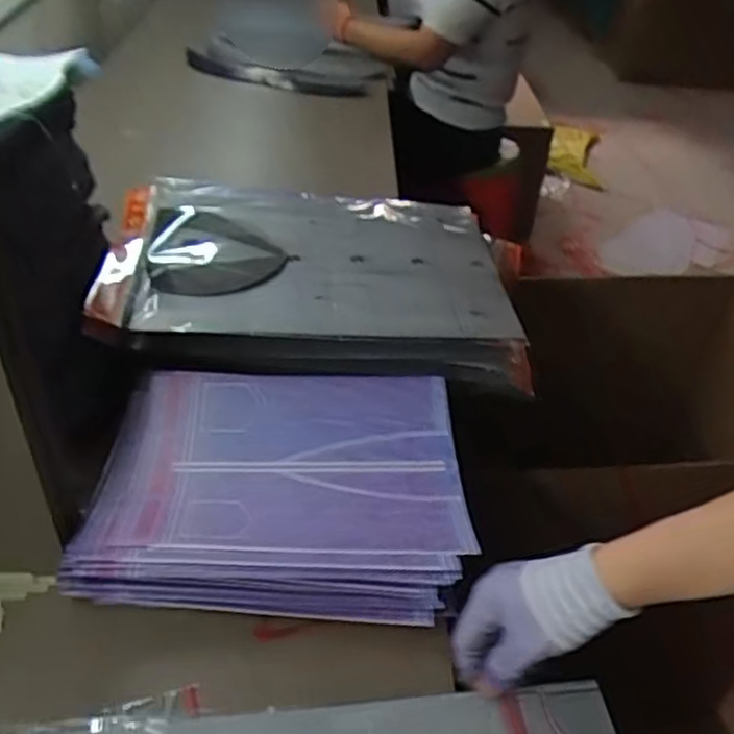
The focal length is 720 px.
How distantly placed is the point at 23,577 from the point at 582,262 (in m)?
2.40

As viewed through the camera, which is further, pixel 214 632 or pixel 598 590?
pixel 214 632

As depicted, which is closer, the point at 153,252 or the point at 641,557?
the point at 641,557

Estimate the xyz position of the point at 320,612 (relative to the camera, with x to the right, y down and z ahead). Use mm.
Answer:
(-35, 184, 541)

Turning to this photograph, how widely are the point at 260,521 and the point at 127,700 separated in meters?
0.15

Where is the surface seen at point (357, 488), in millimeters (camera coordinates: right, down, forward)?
(-9, 105, 621)

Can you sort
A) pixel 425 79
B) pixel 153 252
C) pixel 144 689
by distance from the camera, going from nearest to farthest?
pixel 144 689
pixel 153 252
pixel 425 79

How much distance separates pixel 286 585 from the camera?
534 millimetres

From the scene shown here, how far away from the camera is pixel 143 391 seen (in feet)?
2.23

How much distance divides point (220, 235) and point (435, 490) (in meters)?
0.40

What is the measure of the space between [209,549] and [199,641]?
0.232 feet

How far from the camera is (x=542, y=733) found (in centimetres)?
49.0

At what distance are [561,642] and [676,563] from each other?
0.290 ft

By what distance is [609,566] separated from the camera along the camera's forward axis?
17.61 inches

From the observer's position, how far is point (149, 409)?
669 mm

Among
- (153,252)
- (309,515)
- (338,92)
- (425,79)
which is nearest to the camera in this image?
(309,515)

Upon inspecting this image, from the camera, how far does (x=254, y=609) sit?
542 millimetres

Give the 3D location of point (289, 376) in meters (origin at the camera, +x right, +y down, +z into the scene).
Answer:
(-0.075, 0.010, 0.697)

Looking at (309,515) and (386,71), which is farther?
(386,71)

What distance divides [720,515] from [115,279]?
24.32 inches

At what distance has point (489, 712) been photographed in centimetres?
48.8

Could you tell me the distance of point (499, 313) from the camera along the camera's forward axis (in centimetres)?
73.9

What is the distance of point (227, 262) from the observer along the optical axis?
753 mm
